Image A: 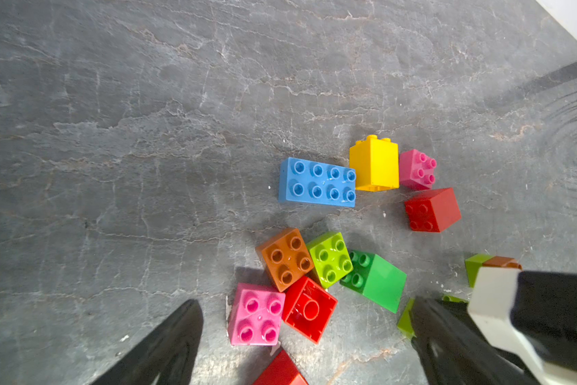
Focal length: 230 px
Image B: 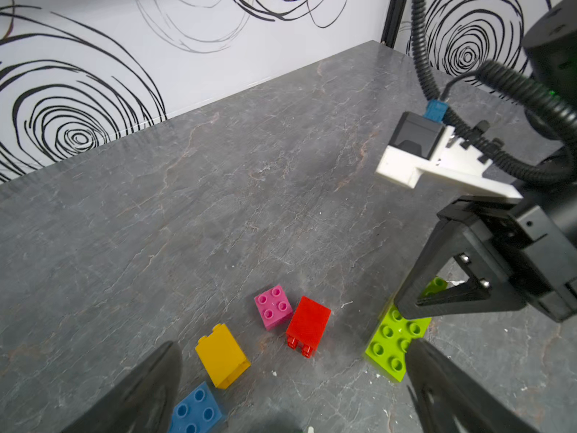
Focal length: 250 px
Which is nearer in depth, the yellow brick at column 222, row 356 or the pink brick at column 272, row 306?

The yellow brick.

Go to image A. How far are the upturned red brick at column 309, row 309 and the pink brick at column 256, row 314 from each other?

Roughly 40 millimeters.

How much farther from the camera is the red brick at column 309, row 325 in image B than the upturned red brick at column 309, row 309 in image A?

66 millimeters.

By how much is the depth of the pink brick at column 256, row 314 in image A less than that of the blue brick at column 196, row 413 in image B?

56 millimeters.

